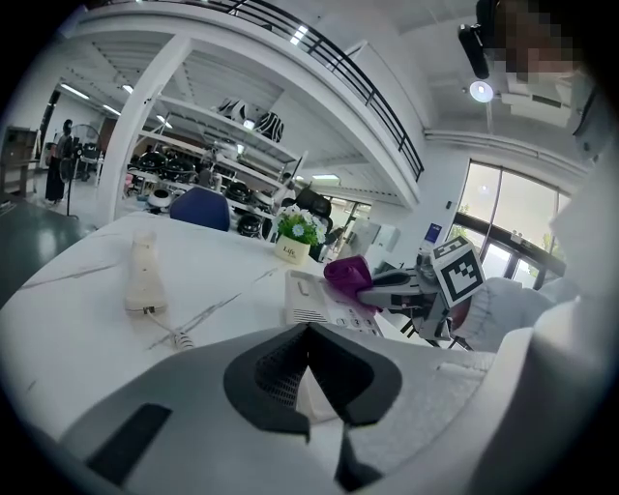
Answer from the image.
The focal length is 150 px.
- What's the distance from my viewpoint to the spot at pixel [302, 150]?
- ~11.4 feet
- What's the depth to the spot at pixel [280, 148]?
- ~5.1 feet
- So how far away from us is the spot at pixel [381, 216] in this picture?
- ~12.8 feet
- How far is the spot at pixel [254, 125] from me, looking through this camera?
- ~4.5 feet
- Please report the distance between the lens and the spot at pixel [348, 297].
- ~0.8 feet
